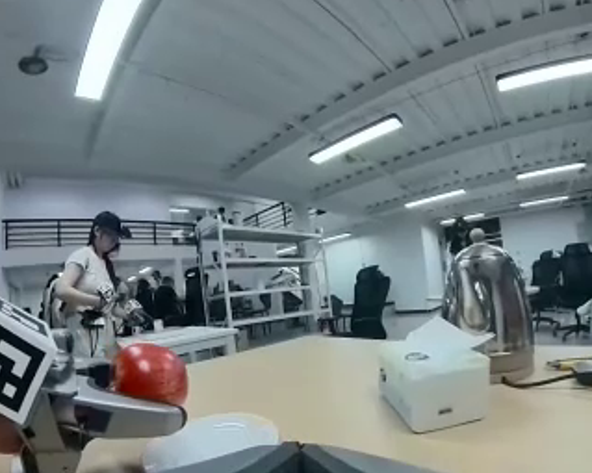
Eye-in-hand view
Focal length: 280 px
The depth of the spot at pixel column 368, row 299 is 8.4 ft.
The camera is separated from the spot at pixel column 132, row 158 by 11.0 ft.
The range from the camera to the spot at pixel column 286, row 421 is 1.0 ft.
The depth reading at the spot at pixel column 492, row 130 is 11.2 ft.
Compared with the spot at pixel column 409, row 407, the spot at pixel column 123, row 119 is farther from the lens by 7.9 ft.
